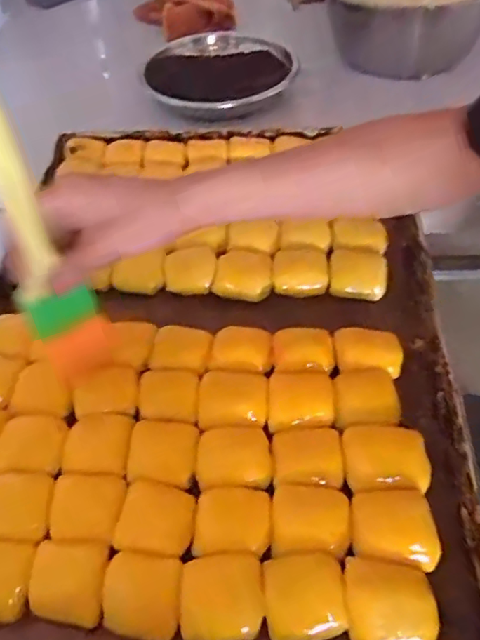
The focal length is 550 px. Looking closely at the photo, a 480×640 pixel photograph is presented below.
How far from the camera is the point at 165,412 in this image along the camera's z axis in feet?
1.353

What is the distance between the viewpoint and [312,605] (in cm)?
31.8

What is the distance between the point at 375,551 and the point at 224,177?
0.877 ft

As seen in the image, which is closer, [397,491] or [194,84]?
[397,491]

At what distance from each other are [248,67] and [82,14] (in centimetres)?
44.2

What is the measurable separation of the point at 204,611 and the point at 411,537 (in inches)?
5.27

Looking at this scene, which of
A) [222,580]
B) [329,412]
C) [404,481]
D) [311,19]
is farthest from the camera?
[311,19]

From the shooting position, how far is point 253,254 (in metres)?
0.518

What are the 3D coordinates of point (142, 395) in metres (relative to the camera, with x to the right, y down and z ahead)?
(-0.076, 0.059, 0.422)

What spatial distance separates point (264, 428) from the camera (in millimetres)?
402

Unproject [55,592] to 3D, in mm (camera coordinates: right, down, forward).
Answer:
(-114, 169, 327)

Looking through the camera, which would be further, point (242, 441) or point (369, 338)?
point (369, 338)

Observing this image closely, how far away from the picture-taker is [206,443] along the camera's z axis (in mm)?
392

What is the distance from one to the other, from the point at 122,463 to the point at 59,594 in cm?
9.3

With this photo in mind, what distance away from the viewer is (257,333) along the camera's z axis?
458mm

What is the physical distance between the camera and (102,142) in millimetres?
648

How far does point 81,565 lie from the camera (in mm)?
339

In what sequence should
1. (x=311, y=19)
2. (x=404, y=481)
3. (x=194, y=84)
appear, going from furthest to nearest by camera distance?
(x=311, y=19)
(x=194, y=84)
(x=404, y=481)

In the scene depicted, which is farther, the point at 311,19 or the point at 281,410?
the point at 311,19

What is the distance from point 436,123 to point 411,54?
1.321ft

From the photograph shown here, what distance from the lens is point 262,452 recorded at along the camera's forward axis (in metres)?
0.386

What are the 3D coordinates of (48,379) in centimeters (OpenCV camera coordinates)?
(-15.3, 4.8, 43.0)

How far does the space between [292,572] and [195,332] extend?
8.13 inches
